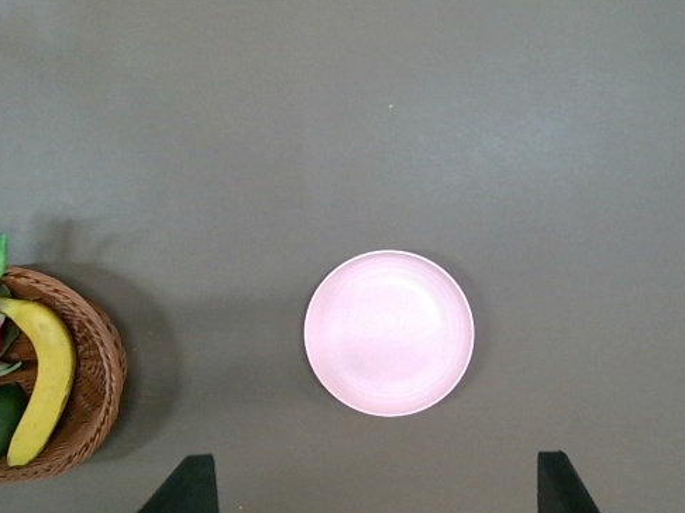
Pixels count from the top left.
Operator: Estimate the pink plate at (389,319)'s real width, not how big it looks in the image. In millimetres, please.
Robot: 197 mm
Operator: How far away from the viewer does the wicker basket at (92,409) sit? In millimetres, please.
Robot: 655 mm
